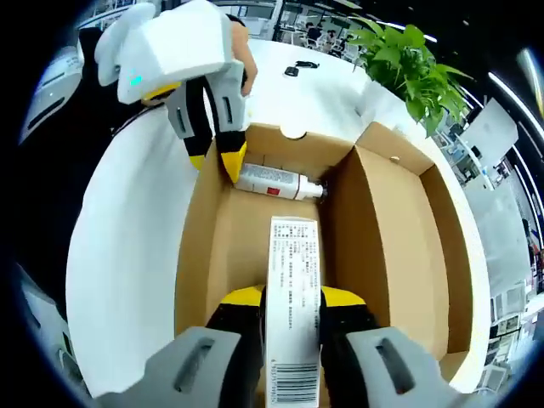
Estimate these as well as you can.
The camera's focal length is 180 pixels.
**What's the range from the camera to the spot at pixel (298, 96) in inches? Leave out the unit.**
12.8

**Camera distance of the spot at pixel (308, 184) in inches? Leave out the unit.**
8.3

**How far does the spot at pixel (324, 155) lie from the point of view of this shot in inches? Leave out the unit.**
7.5

